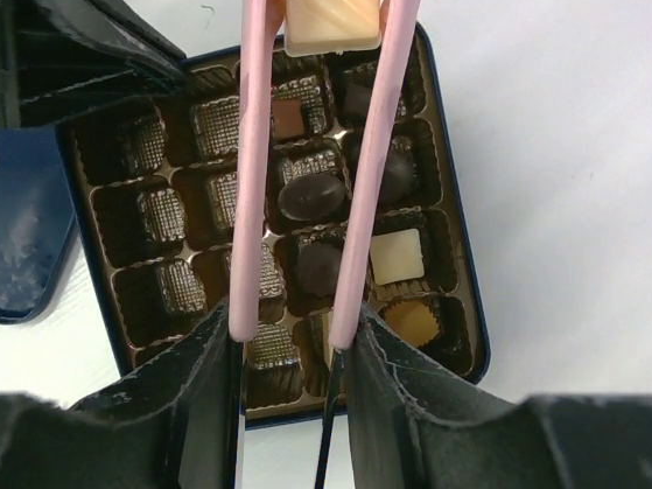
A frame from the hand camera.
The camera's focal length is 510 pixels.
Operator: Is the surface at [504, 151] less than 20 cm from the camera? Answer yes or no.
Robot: No.
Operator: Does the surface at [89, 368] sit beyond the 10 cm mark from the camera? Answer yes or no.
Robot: Yes.
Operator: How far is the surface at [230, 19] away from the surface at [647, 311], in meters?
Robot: 0.326 m.
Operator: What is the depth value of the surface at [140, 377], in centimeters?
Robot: 8.6 cm.
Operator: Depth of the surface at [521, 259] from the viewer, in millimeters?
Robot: 319 mm.
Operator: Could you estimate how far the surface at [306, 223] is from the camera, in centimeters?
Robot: 23.8 cm.
